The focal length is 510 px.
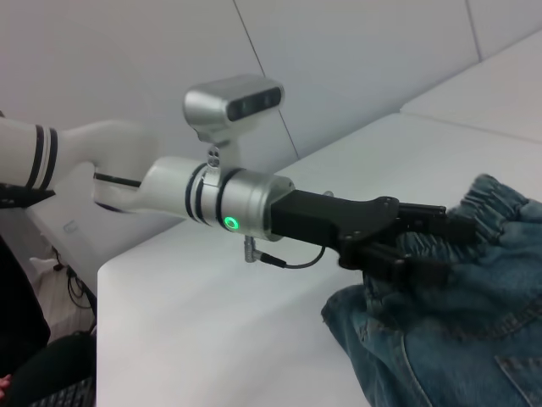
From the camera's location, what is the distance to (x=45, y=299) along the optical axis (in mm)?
2936

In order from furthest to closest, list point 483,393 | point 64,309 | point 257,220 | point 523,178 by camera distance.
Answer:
point 64,309 > point 523,178 > point 257,220 > point 483,393

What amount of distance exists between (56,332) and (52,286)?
64.1 centimetres

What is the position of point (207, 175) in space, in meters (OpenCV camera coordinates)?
(-0.061, -0.025, 0.452)

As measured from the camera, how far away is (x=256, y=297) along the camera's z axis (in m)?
0.59

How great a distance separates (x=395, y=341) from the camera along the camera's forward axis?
0.39m

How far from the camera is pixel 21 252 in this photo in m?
3.25

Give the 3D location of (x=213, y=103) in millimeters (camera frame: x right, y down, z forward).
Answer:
(-49, -80, 405)

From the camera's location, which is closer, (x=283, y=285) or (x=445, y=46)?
(x=283, y=285)

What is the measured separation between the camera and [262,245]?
698 millimetres

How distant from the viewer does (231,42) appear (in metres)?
0.85

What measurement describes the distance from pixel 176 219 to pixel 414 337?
613 mm

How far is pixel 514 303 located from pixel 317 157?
0.55 meters

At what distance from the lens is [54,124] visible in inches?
31.54

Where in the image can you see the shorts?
[457,339]

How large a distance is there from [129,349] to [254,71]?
49.8 cm

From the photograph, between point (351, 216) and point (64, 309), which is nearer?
point (351, 216)

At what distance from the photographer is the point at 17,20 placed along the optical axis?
0.74 m
